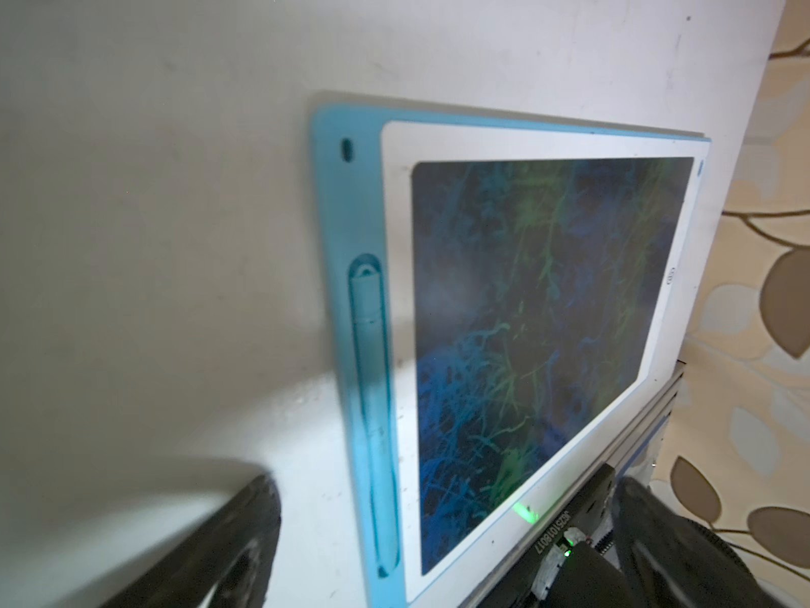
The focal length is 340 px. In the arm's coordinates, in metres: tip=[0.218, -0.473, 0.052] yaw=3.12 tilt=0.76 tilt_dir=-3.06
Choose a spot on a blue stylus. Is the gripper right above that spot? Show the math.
Blue stylus: pixel (369, 343)
Spot straight below the gripper: (388, 437)
Offset right in the image ≈ -0.004 m
Offset up in the image ≈ 0.035 m
Image right, in the arm's axes = (cos(yaw), sin(yaw)) = (cos(3.12), sin(3.12)) = (-1.000, 0.022)
Image up, in the arm's axes = (-sin(yaw), cos(yaw)) = (-0.022, -1.000)
Move = offset right · image right + offset up · image up = -0.004 · (-1.000, 0.022) + 0.035 · (-0.022, -1.000) = (0.003, -0.035) m
Target = tip + move = (0.218, -0.473) + (0.003, -0.035) = (0.221, -0.508) m
Distance to move = √(0.003² + (-0.035)²) = 0.035 m
Lined up (within 0.02 m)? 0.035 ≥ 0.02, so no
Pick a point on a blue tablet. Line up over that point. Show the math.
Blue tablet: pixel (349, 211)
Spot straight below the gripper: (388, 437)
Offset right in the image ≈ -0.006 m
Offset up in the image ≈ 0.071 m
Image right, in the arm's axes = (cos(yaw), sin(yaw)) = (cos(3.12), sin(3.12)) = (-1.000, 0.022)
Image up, in the arm's axes = (-sin(yaw), cos(yaw)) = (-0.022, -1.000)
Move = offset right · image right + offset up · image up = -0.006 · (-1.000, 0.022) + 0.071 · (-0.022, -1.000) = (0.004, -0.071) m
Target = tip + move = (0.218, -0.473) + (0.004, -0.071) = (0.222, -0.544) m
Distance to move = √(0.004² + (-0.071)²) = 0.071 m
Already lined up (within 0.02 m)? 0.071 ≥ 0.02, so no
